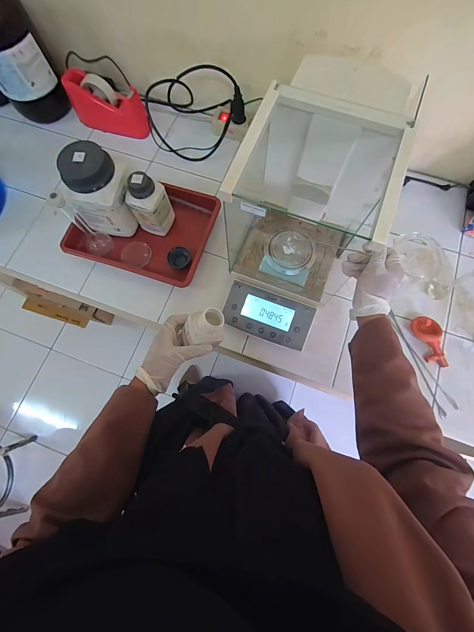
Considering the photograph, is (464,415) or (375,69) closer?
(375,69)

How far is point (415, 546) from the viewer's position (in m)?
0.189

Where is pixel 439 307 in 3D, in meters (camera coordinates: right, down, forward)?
(0.454, -0.020, 0.611)

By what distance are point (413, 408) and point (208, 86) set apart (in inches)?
34.65

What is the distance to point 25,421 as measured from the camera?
133.0 centimetres

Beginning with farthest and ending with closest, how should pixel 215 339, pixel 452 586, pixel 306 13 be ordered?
pixel 306 13 > pixel 215 339 > pixel 452 586

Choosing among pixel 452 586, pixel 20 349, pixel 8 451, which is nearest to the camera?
pixel 452 586

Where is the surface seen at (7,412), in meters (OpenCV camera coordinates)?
(-1.278, 0.538, 1.520)

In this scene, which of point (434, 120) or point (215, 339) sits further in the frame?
point (434, 120)

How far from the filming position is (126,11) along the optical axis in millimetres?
796

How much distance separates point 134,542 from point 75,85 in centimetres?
97.8

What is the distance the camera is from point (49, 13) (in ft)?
2.331

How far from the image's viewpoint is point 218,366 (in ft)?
4.452

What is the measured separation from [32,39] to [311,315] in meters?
0.914

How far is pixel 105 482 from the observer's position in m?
0.318

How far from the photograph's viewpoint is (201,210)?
0.676m

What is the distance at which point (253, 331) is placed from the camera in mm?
575

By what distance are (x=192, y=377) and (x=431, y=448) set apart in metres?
1.091

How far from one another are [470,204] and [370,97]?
1.289ft

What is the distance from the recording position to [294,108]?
41.1 cm

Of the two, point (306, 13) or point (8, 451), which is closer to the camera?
point (306, 13)

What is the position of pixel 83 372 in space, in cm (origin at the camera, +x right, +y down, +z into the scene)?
(-79.9, 29.7, 142.2)

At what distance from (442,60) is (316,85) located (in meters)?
0.282
